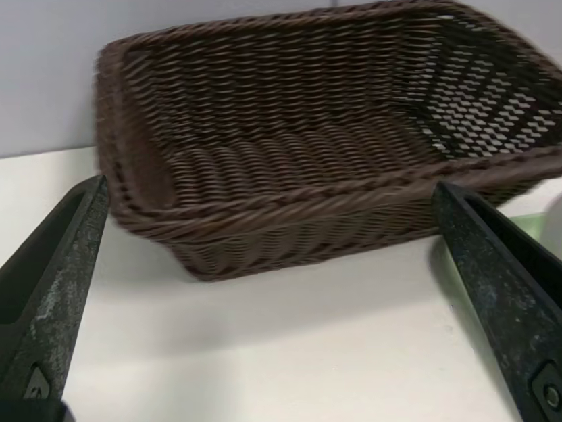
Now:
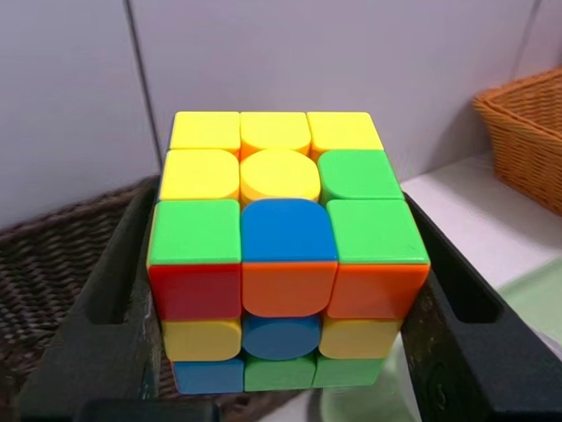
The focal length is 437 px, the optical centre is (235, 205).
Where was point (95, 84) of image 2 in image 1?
out of view
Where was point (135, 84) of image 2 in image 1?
out of view
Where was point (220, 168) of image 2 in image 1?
out of view
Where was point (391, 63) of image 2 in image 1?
out of view
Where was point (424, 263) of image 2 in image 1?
moved
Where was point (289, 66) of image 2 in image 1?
out of view
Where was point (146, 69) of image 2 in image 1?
out of view
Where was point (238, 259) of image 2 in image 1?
out of view
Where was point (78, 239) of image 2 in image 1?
[243, 50]
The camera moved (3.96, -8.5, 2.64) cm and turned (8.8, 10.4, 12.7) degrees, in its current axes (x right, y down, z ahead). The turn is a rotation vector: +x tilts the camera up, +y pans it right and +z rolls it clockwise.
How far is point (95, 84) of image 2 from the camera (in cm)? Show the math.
Same point in image 1: out of view, so can't triangulate
Estimated depth ~ 28.8 cm
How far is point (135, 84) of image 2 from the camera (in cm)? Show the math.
Same point in image 1: out of view, so can't triangulate
Estimated depth ~ 29.9 cm
